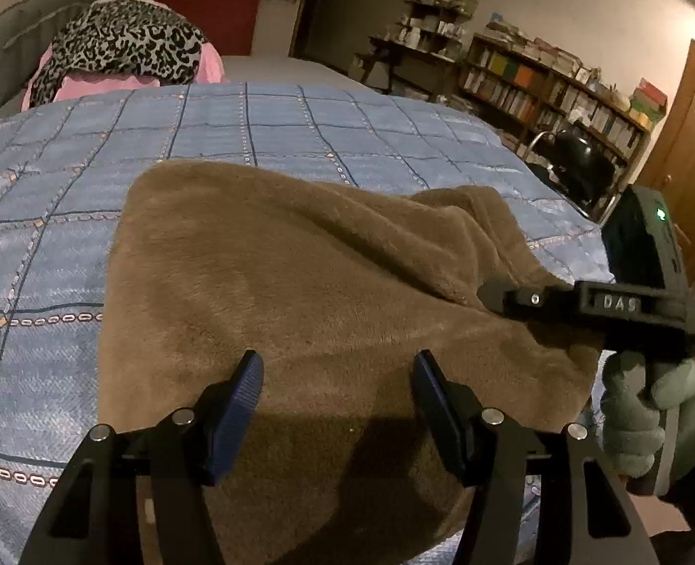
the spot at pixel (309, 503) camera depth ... 9cm.
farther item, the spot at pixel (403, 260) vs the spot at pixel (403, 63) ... The spot at pixel (403, 63).
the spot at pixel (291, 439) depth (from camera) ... 11cm.
